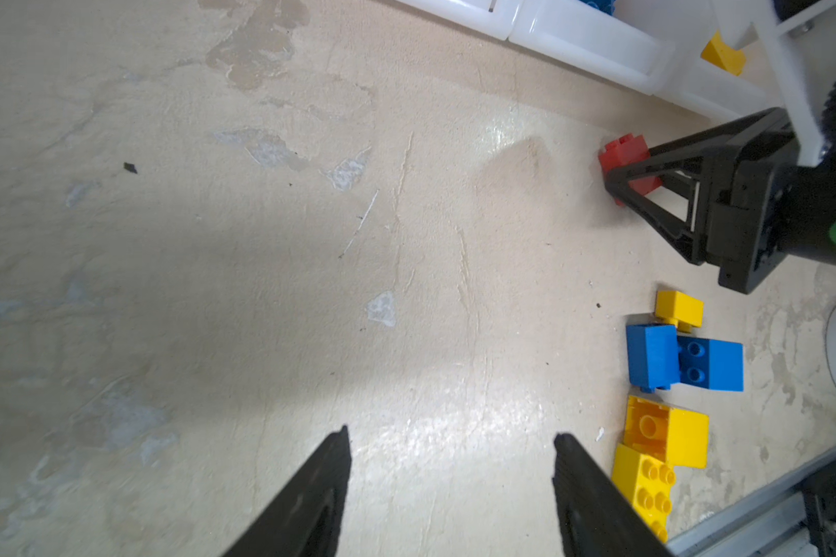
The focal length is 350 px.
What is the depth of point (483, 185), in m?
0.217
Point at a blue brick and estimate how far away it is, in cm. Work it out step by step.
Location: (653, 347)
Edges: (628, 359), (677, 357)
Size in pixels = √((677 − 628)² + (359 − 357)²) = 49 px
Real size ≈ 3.4 cm
Distance = focal length × real size / size in pixels = 350 × 3.4 / 49 = 24.3 cm
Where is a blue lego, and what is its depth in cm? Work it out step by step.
Location: (711, 360)
Edges: (678, 360), (743, 367)
Size in pixels = √((743 − 678)² + (367 − 360)²) = 65 px
Real size ≈ 4.4 cm
Distance = focal length × real size / size in pixels = 350 × 4.4 / 65 = 23.7 cm
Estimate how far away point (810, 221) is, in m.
0.161
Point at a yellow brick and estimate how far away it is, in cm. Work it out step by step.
Location: (677, 307)
Edges: (655, 308), (702, 313)
Size in pixels = √((702 − 655)² + (313 − 308)²) = 47 px
Real size ≈ 3.6 cm
Distance = focal length × real size / size in pixels = 350 × 3.6 / 47 = 26.8 cm
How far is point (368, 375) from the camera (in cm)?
17.9
